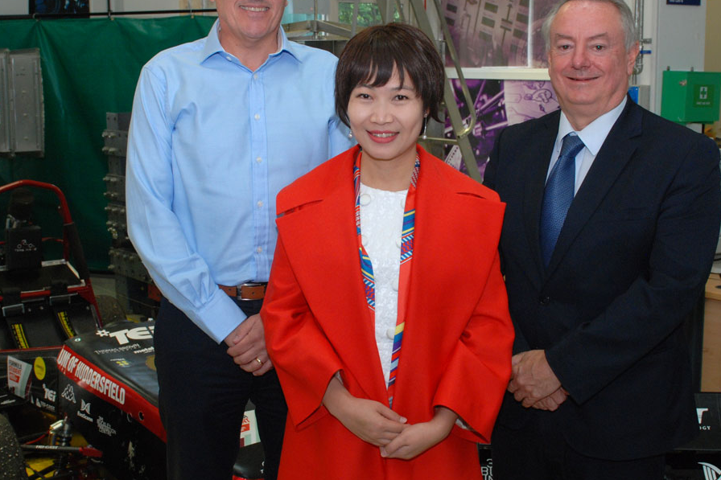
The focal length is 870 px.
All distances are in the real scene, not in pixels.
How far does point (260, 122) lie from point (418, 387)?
732 millimetres

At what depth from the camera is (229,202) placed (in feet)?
6.56

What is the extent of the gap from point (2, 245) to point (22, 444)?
1.50 meters

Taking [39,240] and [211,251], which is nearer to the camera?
[211,251]

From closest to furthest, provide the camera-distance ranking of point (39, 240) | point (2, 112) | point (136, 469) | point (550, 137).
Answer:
point (550, 137) → point (136, 469) → point (39, 240) → point (2, 112)

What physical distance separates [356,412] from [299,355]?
0.16 m

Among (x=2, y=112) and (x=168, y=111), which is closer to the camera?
(x=168, y=111)

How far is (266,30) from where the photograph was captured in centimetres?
198

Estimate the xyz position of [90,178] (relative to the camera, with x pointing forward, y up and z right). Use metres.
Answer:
(7.47, 0.53, -2.35)

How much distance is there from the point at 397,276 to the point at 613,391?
1.79ft

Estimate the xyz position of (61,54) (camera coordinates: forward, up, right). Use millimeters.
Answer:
(7229, 1575, -2531)

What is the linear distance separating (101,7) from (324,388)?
724 centimetres

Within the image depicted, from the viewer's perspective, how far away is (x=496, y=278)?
70.7 inches

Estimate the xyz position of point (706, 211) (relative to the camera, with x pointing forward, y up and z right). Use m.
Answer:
(1.82, 0.06, 0.71)

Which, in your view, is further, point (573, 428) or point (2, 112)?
point (2, 112)

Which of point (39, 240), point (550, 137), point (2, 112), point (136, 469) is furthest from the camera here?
point (2, 112)

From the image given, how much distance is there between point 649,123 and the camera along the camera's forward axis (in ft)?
6.20

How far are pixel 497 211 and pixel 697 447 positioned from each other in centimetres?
146

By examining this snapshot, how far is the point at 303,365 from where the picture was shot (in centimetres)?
171

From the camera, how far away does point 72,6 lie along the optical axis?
25.9 ft

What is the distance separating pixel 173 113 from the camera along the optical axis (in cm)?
199

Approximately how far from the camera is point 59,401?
349cm

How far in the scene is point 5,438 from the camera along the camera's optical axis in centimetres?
300
